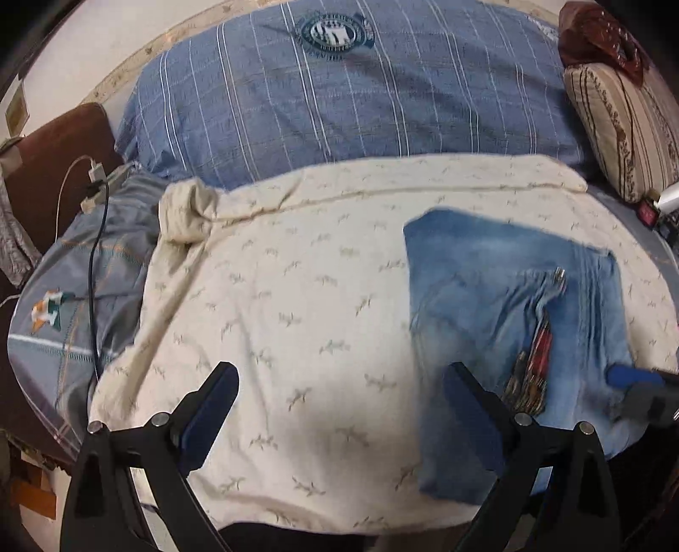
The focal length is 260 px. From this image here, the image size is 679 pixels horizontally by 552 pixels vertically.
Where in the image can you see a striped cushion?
(628,128)

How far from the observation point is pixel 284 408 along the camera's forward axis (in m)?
0.193

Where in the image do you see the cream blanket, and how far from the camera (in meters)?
(296, 297), 0.264 meters

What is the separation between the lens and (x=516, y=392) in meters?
0.118

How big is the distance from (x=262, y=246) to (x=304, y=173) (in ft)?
0.640

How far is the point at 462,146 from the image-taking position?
410 mm

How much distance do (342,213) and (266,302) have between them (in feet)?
0.549

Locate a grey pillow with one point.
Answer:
(84,297)

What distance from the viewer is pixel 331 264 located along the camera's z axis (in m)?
0.286

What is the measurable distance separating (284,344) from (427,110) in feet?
1.548

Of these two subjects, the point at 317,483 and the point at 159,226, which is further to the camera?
the point at 159,226

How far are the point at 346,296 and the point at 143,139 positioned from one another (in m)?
0.601

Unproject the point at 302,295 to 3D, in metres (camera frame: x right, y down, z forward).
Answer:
(-0.037, 0.004, 0.264)

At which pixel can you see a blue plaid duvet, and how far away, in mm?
(339,98), 384 mm

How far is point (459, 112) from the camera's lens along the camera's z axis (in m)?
0.376

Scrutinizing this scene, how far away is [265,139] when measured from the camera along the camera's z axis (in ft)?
1.385

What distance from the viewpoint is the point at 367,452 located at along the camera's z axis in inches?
6.46

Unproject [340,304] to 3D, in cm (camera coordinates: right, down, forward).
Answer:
(0.2, 1.2, 24.7)

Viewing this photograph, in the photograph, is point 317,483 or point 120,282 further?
point 120,282

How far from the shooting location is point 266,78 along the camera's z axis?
36.2 centimetres

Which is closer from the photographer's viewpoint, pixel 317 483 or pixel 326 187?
pixel 317 483
